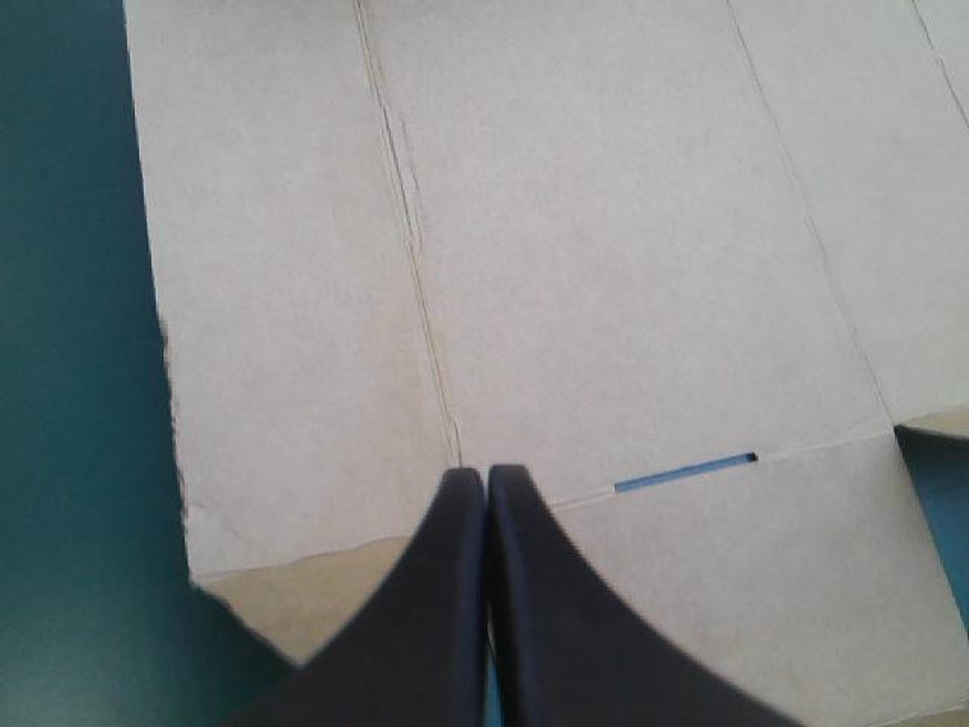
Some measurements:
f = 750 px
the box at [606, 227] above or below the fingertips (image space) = above
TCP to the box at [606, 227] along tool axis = 22.3 centimeters
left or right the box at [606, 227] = right
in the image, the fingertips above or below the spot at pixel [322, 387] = below
